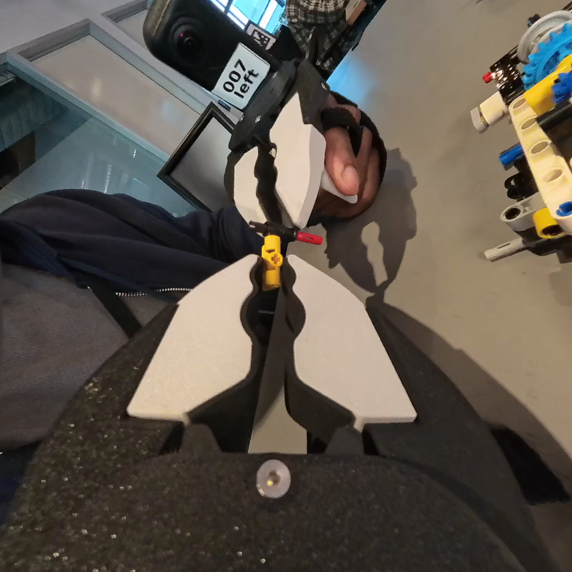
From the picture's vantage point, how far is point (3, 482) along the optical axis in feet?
0.558

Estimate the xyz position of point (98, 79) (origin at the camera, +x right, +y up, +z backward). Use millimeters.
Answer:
(-1635, 1799, -2384)

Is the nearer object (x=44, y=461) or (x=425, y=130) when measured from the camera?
(x=44, y=461)

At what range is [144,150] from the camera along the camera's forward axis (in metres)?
2.511

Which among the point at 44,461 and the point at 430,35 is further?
the point at 430,35

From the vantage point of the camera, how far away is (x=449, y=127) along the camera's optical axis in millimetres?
215

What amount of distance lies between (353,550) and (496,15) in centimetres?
35.1

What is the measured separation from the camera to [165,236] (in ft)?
1.159

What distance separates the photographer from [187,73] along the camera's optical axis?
19.3cm

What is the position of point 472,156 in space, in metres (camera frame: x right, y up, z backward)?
(0.115, 0.081, -0.183)

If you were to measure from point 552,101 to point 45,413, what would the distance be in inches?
12.20

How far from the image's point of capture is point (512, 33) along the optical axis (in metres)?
0.206

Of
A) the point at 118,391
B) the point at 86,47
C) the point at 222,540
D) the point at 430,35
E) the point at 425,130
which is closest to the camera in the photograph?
the point at 222,540

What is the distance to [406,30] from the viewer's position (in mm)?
378

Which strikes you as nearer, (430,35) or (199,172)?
(430,35)

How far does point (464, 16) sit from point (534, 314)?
30.9cm

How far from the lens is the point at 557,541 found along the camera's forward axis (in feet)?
0.294

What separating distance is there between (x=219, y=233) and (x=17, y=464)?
1.036 feet

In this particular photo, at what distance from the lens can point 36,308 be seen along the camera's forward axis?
0.235 m

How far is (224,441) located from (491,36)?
378 mm

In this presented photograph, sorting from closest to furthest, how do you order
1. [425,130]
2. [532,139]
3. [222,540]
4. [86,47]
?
[222,540]
[532,139]
[425,130]
[86,47]

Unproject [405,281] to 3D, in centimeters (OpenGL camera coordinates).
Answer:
(7.3, 0.4, -18.2)

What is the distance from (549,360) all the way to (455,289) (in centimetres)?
5.0
